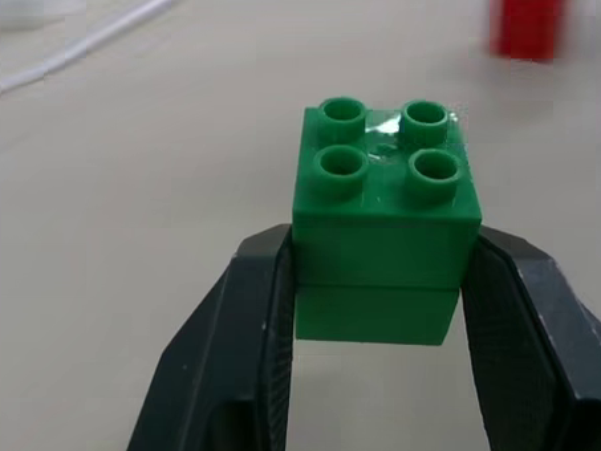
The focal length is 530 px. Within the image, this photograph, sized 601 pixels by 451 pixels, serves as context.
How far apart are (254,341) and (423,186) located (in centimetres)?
3.8

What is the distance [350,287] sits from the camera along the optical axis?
0.098 meters

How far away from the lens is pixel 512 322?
2.76 inches

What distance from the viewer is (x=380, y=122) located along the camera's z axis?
4.07 inches

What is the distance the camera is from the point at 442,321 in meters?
0.101

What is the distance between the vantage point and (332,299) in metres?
0.101

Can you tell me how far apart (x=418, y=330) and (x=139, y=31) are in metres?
0.352

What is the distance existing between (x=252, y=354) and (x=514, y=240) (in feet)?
0.161

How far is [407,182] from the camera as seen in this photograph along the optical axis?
0.289 feet

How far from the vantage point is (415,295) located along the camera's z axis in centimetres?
9.8

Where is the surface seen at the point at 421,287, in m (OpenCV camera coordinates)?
(0.023, 0.012, 0.097)

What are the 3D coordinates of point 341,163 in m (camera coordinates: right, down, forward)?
(0.007, -0.011, 0.093)

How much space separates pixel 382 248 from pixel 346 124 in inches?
0.94

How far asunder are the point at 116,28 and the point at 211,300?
0.382 metres

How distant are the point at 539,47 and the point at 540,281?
21.4 cm

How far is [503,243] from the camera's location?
0.277 ft

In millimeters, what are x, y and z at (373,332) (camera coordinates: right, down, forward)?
(14, 21, 103)

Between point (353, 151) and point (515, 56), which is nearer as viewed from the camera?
point (353, 151)

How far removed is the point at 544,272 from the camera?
7.3 centimetres
